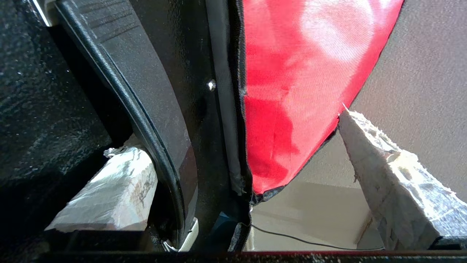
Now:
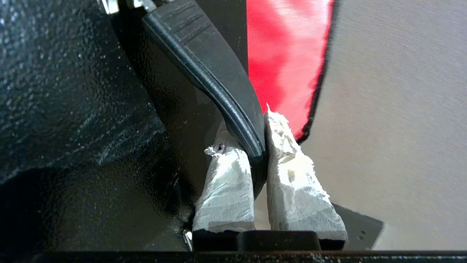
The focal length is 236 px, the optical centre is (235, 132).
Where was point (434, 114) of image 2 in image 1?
out of view
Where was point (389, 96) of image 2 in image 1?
out of view
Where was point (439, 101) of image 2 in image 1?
out of view
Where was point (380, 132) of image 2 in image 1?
out of view
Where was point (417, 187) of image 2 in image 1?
out of view
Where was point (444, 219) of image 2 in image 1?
out of view
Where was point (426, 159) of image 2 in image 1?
out of view
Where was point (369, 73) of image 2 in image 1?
out of view
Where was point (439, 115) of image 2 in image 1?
out of view
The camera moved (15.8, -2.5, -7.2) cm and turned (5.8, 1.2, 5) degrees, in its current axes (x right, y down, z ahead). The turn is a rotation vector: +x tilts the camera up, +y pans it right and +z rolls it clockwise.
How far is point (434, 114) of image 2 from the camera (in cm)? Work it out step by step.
Match in image 1: out of view, so can't triangulate
Depth by eye ≈ 24.8 cm
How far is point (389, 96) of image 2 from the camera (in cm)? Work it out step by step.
Match in image 1: out of view, so can't triangulate
Depth by eye ≈ 26.0 cm
